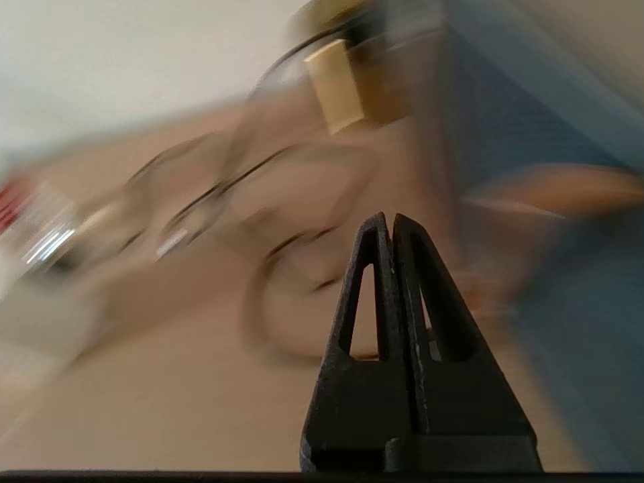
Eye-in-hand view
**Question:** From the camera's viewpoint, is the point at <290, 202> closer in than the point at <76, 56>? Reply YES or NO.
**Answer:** YES

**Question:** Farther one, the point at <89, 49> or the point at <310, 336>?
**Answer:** the point at <89, 49>

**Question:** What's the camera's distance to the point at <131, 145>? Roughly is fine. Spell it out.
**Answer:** sixty-one centimetres

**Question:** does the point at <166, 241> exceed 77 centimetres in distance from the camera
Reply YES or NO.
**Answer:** NO

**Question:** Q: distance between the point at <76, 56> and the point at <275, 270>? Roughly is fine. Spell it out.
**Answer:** thirty-seven centimetres

